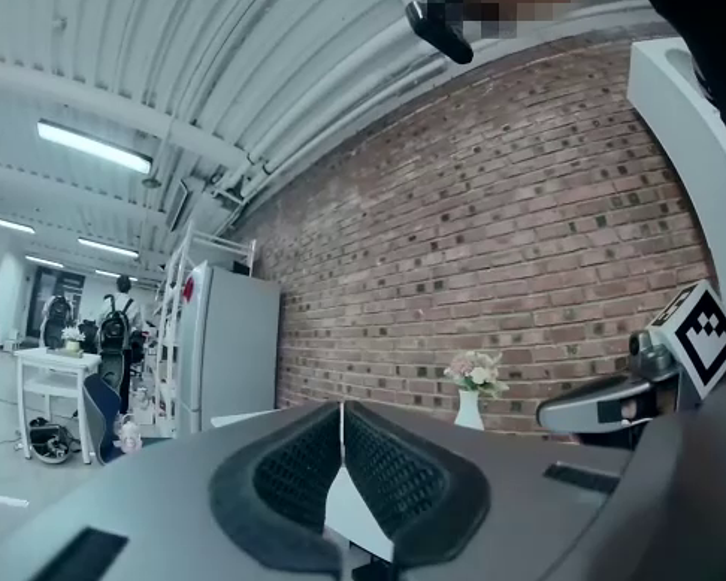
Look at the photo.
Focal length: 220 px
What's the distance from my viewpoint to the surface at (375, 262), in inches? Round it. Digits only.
47
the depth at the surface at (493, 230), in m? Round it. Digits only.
0.85
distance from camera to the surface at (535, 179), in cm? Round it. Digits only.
76
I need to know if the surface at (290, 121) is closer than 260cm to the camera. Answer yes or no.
yes
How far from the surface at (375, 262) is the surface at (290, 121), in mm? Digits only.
1213
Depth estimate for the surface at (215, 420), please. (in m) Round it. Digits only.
0.78
